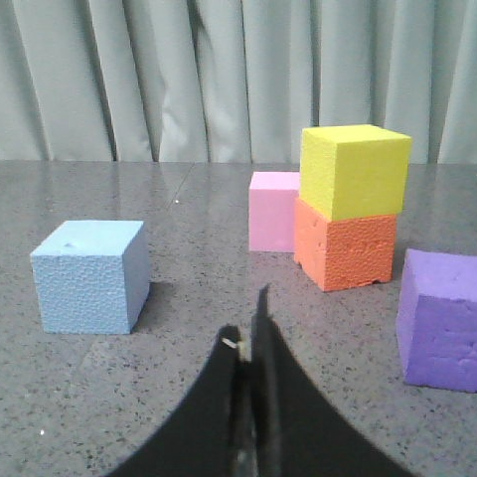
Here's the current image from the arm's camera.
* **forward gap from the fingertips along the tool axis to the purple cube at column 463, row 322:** 133 mm
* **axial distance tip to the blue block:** 189 mm
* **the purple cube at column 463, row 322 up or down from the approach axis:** Down
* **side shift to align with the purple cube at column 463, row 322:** 116 mm to the right
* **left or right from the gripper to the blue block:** Left
